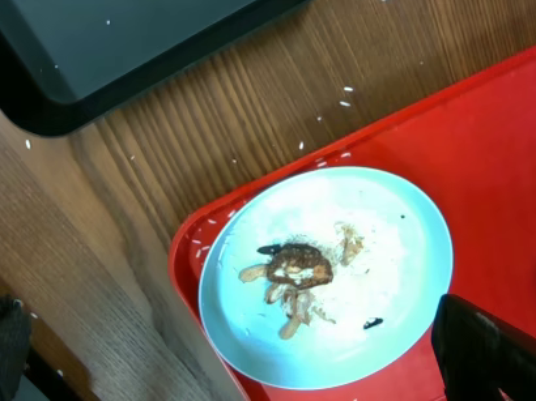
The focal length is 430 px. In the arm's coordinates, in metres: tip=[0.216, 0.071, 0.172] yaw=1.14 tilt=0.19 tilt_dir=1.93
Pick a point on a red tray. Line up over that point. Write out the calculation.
Red tray: pixel (534, 127)
Going straight down, the gripper lands at: (190, 126)
Gap right in the image ≈ 0.245 m
Gap up in the image ≈ -0.004 m
Image right, in the arm's axes = (cos(yaw), sin(yaw)) = (cos(1.14), sin(1.14)) = (0.418, 0.909)
Image up, in the arm's axes = (-sin(yaw), cos(yaw)) = (-0.909, 0.418)
Move = gap right * image right + gap up * image up = 0.245 * (0.418, 0.909) + (-0.004) * (-0.909, 0.418) = (0.106, 0.221) m
Target = tip + move = (0.216, 0.071) + (0.106, 0.221) = (0.322, 0.292) m
Length of the move = sqrt(0.106^2 + 0.221^2) = 0.245 m
Lined up to begin with (within 0.02 m)? 0.245 >= 0.02, so no
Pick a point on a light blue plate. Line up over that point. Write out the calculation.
Light blue plate: pixel (306, 362)
Going straight down, the gripper lands at: (190, 126)
Gap right in the image ≈ 0.088 m
Gap up in the image ≈ -0.191 m
Image right, in the arm's axes = (cos(yaw), sin(yaw)) = (cos(1.14), sin(1.14)) = (0.418, 0.909)
Image up, in the arm's axes = (-sin(yaw), cos(yaw)) = (-0.909, 0.418)
Move = gap right * image right + gap up * image up = 0.088 * (0.418, 0.909) + (-0.191) * (-0.909, 0.418) = (0.210, 0.000) m
Target = tip + move = (0.216, 0.071) + (0.210, 0.000) = (0.426, 0.071) m
Length of the move = sqrt(0.210^2 + 0.000^2) = 0.210 m
Lined up to begin with (within 0.02 m)? 0.210 >= 0.02, so no
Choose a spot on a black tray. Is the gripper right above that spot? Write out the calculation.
Black tray: pixel (51, 96)
Going straight down, the gripper lands at: (190, 126)
Gap right in the image ≈ -0.082 m
Gap up in the image ≈ 0.021 m
Image right, in the arm's axes = (cos(yaw), sin(yaw)) = (cos(1.14), sin(1.14)) = (0.418, 0.909)
Image up, in the arm's axes = (-sin(yaw), cos(yaw)) = (-0.909, 0.418)
Move = gap right * image right + gap up * image up = -0.082 * (0.418, 0.909) + 0.021 * (-0.909, 0.418) = (-0.053, -0.066) m
Target = tip + move = (0.216, 0.071) + (-0.053, -0.066) = (0.163, 0.005) m
Length of the move = sqrt((-0.053)^2 + (-0.066)^2) = 0.085 m
Lined up (within 0.02 m)? 0.085 >= 0.02, so no
